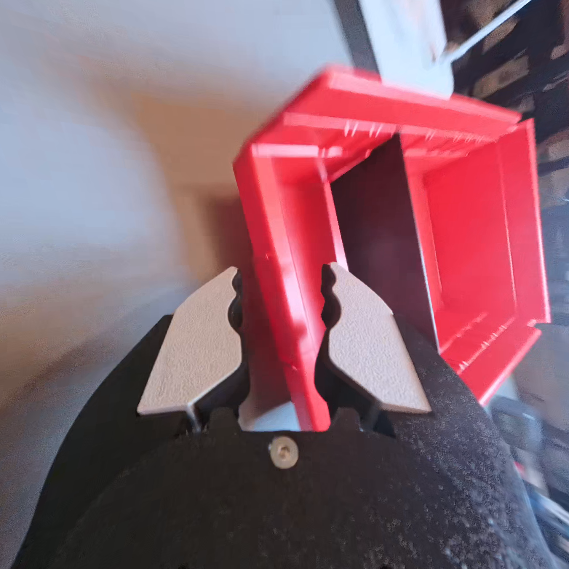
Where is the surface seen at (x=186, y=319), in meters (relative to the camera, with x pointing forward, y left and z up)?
(0.090, 0.037, -0.013)

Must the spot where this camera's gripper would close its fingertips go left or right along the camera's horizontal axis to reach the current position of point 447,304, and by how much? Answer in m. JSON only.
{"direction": "right", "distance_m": 0.229}

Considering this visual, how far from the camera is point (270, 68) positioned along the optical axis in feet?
0.66

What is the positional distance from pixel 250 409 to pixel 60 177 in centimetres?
19.8

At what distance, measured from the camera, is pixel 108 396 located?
0.209 feet

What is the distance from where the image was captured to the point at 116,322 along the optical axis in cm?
14.8

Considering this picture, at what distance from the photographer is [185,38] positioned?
6.54 inches

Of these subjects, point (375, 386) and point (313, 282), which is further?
point (313, 282)

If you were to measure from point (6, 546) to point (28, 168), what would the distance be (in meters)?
0.20

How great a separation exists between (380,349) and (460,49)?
0.41 metres

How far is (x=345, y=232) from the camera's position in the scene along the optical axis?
0.22m

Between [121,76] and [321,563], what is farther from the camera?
[121,76]

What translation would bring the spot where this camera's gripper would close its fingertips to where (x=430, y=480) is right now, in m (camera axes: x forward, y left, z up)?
(-0.099, -0.028, -0.046)

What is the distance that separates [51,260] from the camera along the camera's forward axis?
13.3cm

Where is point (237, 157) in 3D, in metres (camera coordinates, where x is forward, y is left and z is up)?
(0.141, 0.028, 0.075)

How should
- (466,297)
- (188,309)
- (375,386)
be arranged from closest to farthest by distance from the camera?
(375,386) < (188,309) < (466,297)

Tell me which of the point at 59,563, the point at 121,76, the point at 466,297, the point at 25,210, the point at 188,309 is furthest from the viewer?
the point at 466,297

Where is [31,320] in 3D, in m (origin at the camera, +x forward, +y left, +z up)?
(0.129, 0.137, -0.019)

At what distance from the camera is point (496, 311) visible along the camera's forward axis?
29.3 centimetres

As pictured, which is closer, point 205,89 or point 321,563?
point 321,563

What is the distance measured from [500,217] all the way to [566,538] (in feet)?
1.91

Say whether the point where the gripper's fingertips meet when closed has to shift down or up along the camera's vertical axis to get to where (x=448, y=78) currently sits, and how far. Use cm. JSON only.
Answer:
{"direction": "up", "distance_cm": 28.8}

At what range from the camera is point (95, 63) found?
0.14 meters

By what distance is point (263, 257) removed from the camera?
14.9 centimetres

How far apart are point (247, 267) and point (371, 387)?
144mm

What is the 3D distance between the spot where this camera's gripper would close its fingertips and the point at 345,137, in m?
0.09

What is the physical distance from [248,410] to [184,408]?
14.8 cm
